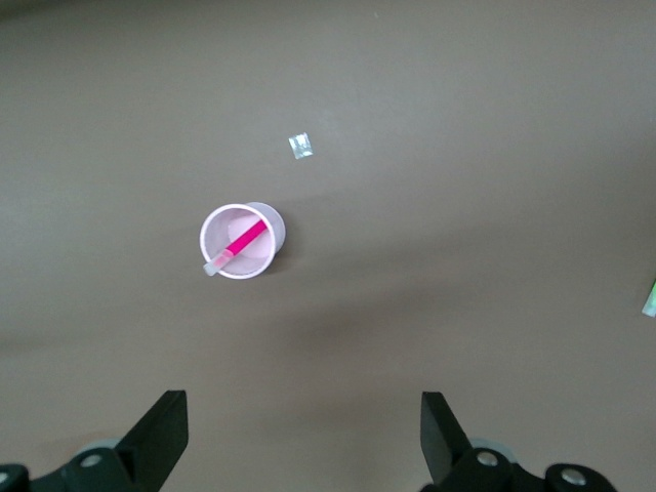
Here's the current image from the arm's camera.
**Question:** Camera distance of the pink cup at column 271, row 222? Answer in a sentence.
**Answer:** The pink cup at column 271, row 222 has a depth from the camera of 475 mm.

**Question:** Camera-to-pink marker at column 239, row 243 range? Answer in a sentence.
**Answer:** The image puts the pink marker at column 239, row 243 at a depth of 490 mm.

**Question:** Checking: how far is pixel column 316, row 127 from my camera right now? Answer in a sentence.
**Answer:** Pixel column 316, row 127 appears at a camera distance of 535 mm.

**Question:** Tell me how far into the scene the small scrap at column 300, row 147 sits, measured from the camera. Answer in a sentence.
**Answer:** Relative to the camera, the small scrap at column 300, row 147 sits at a depth of 541 mm.

